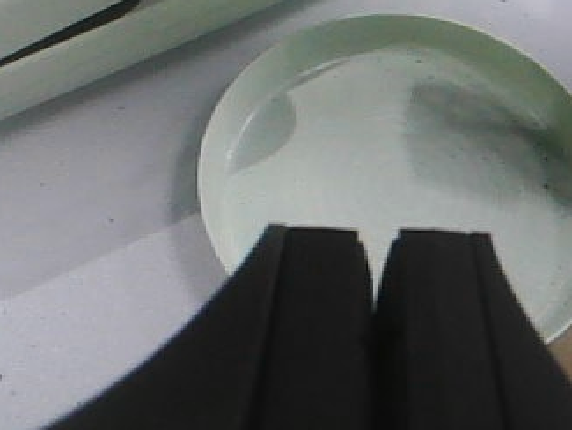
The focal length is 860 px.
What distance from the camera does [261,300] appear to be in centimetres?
9.6

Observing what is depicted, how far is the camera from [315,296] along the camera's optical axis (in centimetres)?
9.9

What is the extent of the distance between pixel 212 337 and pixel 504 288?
3.4 cm

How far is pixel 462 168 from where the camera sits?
0.400m

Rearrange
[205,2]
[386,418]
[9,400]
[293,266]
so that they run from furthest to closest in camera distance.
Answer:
[205,2] → [9,400] → [293,266] → [386,418]

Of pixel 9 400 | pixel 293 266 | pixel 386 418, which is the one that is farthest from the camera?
pixel 9 400

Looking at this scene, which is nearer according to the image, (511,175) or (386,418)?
(386,418)

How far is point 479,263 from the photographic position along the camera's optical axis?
0.104 meters

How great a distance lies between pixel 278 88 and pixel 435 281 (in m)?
0.323

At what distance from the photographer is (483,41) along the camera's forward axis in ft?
1.373

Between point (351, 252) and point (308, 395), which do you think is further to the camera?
point (351, 252)

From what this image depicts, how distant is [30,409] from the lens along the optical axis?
1.148ft

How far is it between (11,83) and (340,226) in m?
0.149

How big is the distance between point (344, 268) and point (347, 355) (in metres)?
0.016

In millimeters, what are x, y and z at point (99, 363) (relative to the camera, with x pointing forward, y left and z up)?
(359, 71, -56)

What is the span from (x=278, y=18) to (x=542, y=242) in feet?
0.580

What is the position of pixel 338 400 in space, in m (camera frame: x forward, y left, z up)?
(0.083, -0.005, -0.017)

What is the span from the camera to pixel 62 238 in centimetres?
38.3

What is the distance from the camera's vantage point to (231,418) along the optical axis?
77 millimetres

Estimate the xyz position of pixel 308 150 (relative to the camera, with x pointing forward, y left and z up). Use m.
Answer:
(0.402, -0.010, 0.030)

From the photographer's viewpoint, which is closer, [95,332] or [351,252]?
[351,252]

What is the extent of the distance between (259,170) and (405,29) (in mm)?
106

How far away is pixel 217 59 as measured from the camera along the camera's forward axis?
1.415 feet
